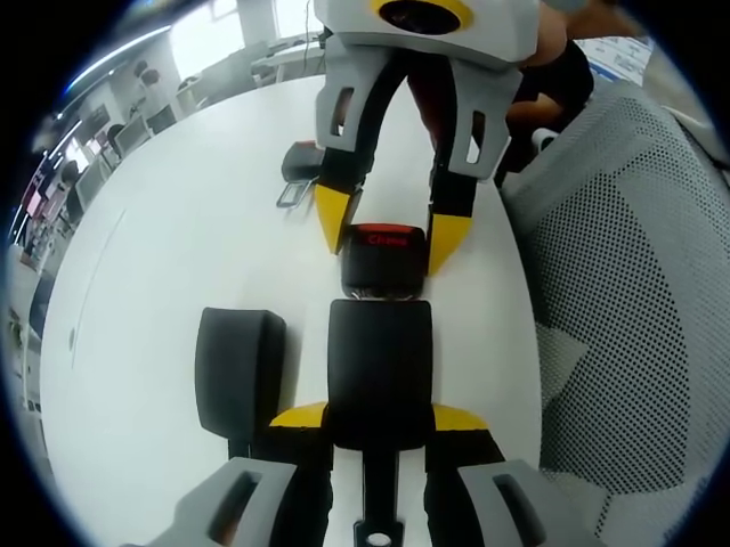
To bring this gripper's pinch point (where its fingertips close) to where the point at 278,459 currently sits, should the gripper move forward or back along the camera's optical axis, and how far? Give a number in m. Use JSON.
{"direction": "back", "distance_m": 0.056}

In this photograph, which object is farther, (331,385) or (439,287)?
(439,287)

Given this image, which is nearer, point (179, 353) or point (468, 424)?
point (468, 424)

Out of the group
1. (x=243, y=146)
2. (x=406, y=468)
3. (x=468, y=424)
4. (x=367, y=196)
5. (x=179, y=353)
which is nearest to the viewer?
(x=468, y=424)

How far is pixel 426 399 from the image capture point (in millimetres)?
98

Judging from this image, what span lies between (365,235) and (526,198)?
15.7 centimetres

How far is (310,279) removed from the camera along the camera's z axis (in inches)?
6.20

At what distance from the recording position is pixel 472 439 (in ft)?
0.235

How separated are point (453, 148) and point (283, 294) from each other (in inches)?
5.28

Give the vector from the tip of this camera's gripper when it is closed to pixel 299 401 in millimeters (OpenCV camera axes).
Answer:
(-46, 6, 9)

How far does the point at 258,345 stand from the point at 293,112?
0.345m

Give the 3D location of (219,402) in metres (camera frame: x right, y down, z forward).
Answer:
(-0.080, 0.059, 0.097)

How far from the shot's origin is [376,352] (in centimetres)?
10.5

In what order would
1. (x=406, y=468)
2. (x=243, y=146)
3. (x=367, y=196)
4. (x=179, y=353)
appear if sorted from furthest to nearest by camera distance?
(x=243, y=146) → (x=367, y=196) → (x=179, y=353) → (x=406, y=468)

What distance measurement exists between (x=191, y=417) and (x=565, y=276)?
0.980 ft

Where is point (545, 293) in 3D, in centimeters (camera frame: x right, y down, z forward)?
(14.5, 0.3, 16.8)

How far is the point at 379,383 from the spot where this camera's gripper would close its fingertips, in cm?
2.4

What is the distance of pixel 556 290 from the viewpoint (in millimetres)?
157

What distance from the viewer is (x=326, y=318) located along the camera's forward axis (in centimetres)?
14.6

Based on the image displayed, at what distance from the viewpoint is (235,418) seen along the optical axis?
9.6cm

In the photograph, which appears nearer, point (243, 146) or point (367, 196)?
point (367, 196)

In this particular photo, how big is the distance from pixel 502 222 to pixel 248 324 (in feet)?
0.667

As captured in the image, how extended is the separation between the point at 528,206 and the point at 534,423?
0.178m

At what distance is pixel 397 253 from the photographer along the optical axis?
137 millimetres

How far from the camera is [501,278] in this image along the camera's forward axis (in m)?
0.159

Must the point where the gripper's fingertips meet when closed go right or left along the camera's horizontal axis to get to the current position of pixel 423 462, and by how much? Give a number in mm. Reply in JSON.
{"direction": "right", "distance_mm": 25}

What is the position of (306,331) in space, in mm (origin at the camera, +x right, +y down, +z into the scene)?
(-41, 25, 143)
